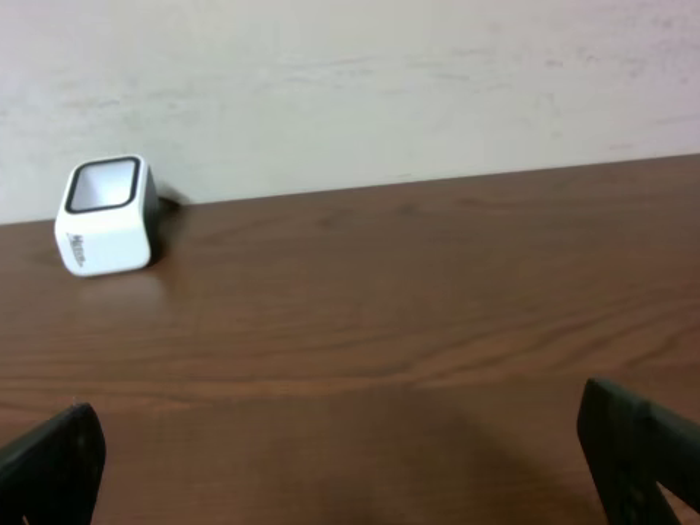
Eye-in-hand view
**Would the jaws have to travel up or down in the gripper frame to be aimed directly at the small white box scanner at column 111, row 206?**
down

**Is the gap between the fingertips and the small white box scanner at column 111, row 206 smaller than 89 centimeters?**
yes

